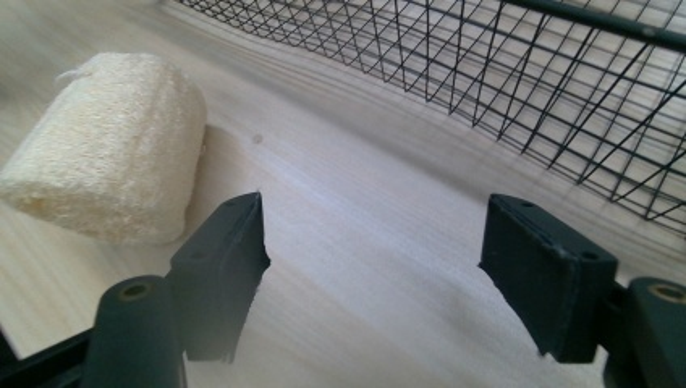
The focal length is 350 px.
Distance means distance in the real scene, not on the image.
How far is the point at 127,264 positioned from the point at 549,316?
7.16 inches

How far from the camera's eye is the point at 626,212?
141 mm

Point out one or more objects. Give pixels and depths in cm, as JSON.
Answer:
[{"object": "loofah", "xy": [109, 177], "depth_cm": 12.7}]

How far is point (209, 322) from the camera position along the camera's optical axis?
0.227 feet

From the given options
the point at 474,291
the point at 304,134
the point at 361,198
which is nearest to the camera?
the point at 474,291

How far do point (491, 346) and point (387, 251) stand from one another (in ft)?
0.173

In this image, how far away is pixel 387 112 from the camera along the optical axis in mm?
185

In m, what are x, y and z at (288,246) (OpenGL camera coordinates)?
(-0.025, -0.024, -0.162)

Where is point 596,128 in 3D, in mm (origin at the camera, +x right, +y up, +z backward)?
(116, 30, -159)

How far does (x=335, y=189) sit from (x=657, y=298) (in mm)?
125

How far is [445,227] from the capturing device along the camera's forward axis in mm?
152

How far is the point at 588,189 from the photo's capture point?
147 millimetres

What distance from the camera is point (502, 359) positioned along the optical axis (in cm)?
12.6

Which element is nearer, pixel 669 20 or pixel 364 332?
pixel 364 332

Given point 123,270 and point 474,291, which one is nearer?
point 474,291

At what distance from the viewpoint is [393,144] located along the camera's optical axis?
17.5 centimetres

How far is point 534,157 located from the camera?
0.158m

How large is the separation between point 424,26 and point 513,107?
0.077 metres
